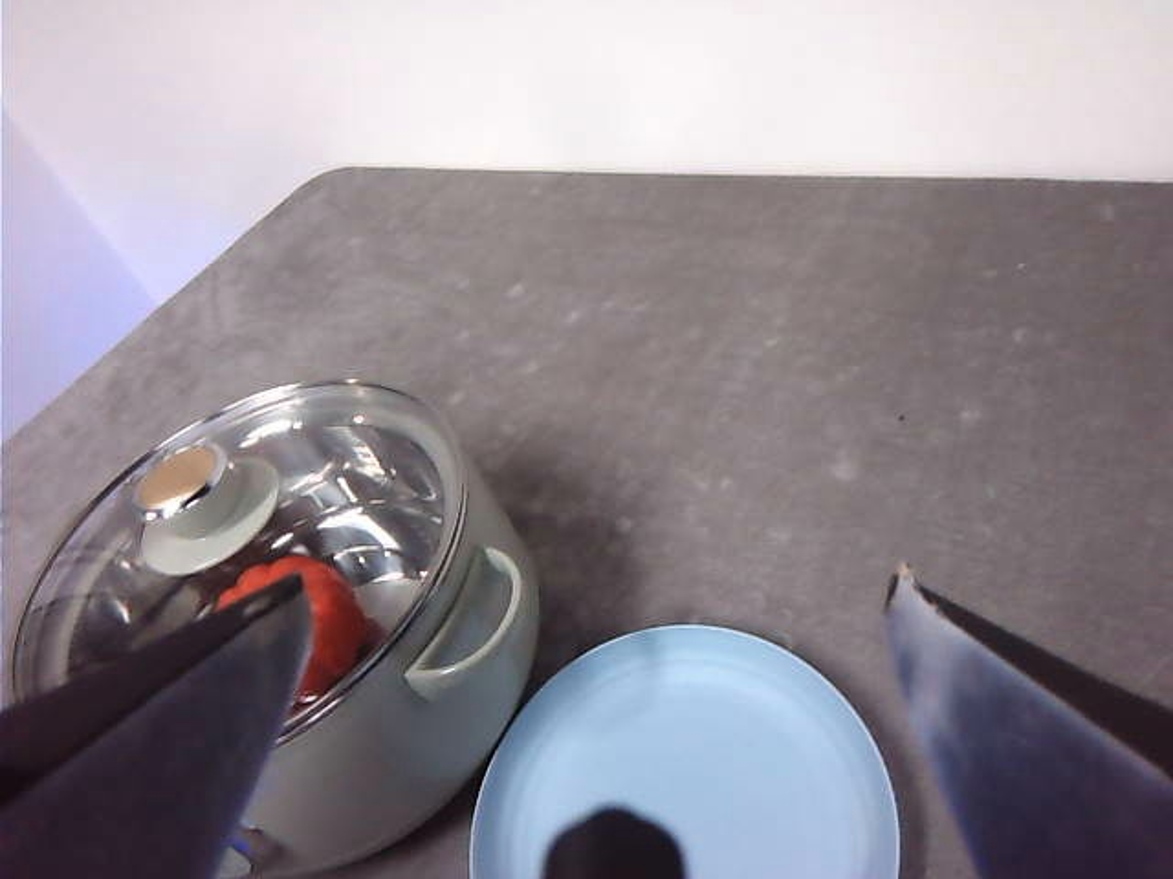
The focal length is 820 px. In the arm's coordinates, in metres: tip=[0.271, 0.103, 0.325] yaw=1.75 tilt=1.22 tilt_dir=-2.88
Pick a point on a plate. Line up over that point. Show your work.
Plate: pixel (734, 770)
Going straight down, the gripper lands: below the picture
Offset right in the picture ~ 0.009 m
Offset up in the picture ~ 0.116 m
Picture right, in the arm's axes = (cos(yaw), sin(yaw)) = (cos(1.75), sin(1.75)) = (-0.178, 0.984)
Picture up, in the arm's axes = (-sin(yaw), cos(yaw)) = (-0.984, -0.178)
Move = offset right * picture right + offset up * picture up = 0.009 * (-0.178, 0.984) + 0.116 * (-0.984, -0.178) = (-0.116, -0.012) m
Goal = tip + move = (0.271, 0.103) + (-0.116, -0.012) = (0.155, 0.091) m
Length of the move = sqrt((-0.116)**2 + (-0.012)**2) = 0.117 m
Already lined up (within 0.02 m)? 0.117 >= 0.02, so no
